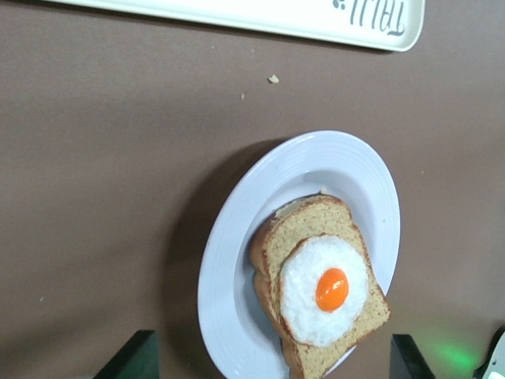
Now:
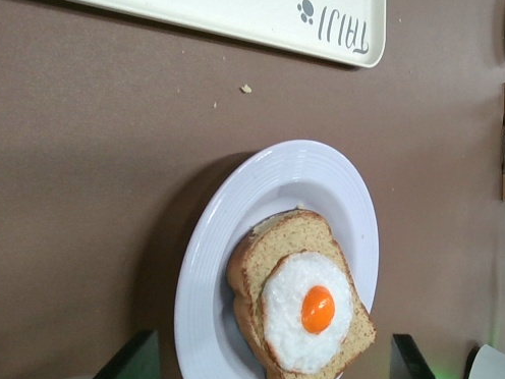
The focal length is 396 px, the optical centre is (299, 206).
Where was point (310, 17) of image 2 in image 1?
[342, 3]
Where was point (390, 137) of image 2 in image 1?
[423, 119]
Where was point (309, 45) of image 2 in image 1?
[339, 32]
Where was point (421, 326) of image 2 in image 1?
[443, 306]
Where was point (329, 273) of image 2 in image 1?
[346, 256]
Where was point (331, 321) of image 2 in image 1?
[345, 301]
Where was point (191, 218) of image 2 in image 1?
[218, 202]
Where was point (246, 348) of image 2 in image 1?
[265, 319]
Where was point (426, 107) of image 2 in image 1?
[466, 87]
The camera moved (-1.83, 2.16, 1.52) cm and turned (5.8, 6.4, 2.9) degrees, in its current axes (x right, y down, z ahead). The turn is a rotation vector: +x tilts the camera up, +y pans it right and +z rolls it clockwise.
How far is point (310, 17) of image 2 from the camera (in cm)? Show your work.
Same point in image 1: (342, 3)
Lens distortion: small
Without the rotation = (342, 3) rotated by (-5.8, -6.4, -2.9) degrees = (288, 51)
Shift in y = 51 - 17 = 34 px
Pixels from centre = 51 - 206 = -155 px
Depth = (focal length * move down - pixels from centre * move ahead) / shift = (396 * 2.16 - (-155) * 1.52) / 34 = (855.36 - (-235.6)) / 34 = 1090.96 / 34 = 32.1 cm
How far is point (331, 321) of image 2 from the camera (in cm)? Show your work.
Same point in image 1: (345, 301)
Lens distortion: small
Without the rotation = (345, 301) rotated by (-5.8, -6.4, -2.9) degrees = (307, 342)
Shift in x = 307 - 331 = -24 px
Pixels from centre = 307 - 299 = 8 px
Depth = (focal length * move right - pixels from centre * move ahead) / shift = (396 * (-1.83) - 8 * 1.52) / (-24) = (-724.68 - 12.16) / (-24) = -736.84 / (-24) = 30.7 cm
